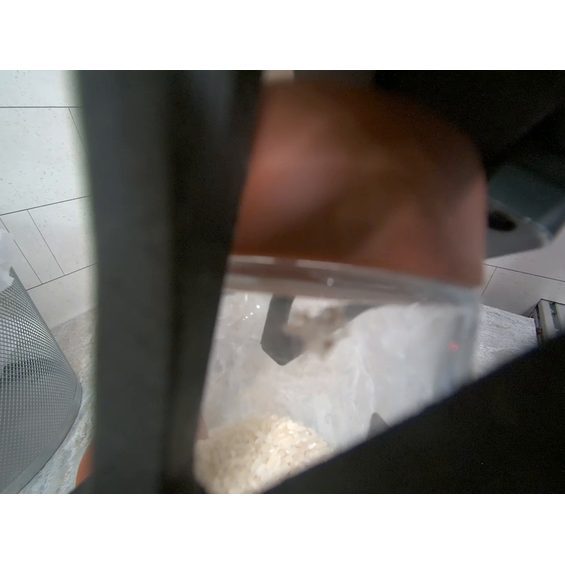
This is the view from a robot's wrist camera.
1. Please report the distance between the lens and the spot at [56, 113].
0.392 meters
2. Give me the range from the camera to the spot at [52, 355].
0.260 meters
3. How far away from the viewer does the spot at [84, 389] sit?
0.306 meters
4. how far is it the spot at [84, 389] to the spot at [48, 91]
0.450 meters
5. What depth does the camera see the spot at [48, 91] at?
0.378 meters
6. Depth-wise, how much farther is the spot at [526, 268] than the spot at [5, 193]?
0.112 meters
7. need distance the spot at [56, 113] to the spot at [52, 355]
0.389 meters
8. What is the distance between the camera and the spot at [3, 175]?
0.357 meters
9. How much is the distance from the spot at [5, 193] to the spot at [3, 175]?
0.025 meters
